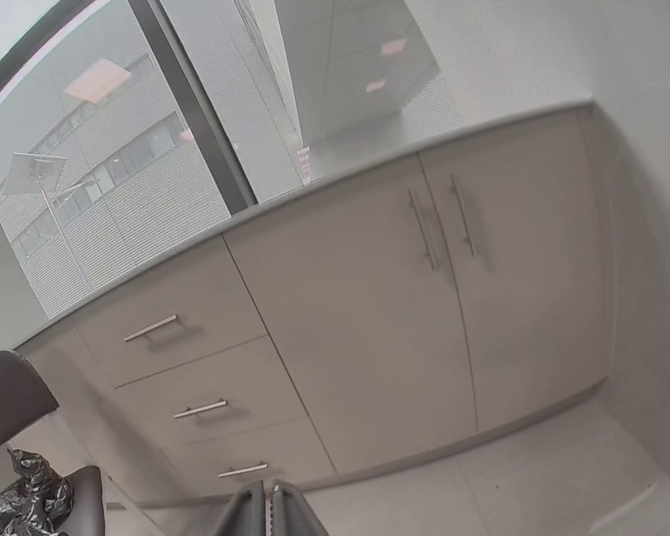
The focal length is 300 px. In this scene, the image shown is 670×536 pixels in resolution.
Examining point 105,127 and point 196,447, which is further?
point 105,127

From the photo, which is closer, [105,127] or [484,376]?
[484,376]

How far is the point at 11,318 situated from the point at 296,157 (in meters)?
1.42

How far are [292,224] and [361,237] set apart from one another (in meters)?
0.12

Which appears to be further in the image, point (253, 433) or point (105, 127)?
point (105, 127)

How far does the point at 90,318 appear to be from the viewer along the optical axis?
0.54 metres

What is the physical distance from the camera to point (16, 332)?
85.1cm

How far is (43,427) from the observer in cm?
59.0

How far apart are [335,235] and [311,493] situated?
0.76 meters

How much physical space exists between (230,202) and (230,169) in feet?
0.34

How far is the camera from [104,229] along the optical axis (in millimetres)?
1049

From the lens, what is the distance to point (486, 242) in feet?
1.83

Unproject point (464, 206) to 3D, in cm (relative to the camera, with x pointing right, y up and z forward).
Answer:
(23.1, 11.1, 54.0)

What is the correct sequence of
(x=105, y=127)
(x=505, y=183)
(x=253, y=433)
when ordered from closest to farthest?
1. (x=505, y=183)
2. (x=253, y=433)
3. (x=105, y=127)

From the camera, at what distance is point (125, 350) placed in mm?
562

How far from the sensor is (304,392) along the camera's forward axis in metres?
0.61

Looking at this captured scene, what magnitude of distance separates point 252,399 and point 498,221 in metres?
0.61

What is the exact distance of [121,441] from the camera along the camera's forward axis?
2.056 ft

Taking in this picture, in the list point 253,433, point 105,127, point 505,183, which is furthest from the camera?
point 105,127

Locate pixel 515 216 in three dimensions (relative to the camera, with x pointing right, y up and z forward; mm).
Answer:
(338, 103, 550)

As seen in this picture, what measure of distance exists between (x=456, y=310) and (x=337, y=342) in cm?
24.3

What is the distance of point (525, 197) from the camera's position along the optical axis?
544mm

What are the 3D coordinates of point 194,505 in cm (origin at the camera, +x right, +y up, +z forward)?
(-45.6, -81.9, 76.5)
